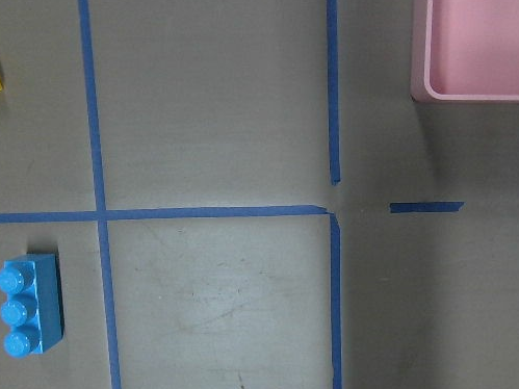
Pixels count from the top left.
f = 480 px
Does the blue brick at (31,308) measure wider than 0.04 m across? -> Yes.
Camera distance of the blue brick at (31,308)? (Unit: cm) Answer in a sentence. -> The distance between the lens and the blue brick at (31,308) is 47.8 cm.
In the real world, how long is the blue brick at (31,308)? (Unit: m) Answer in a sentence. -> The longest visible dimension of the blue brick at (31,308) is 0.102 m.
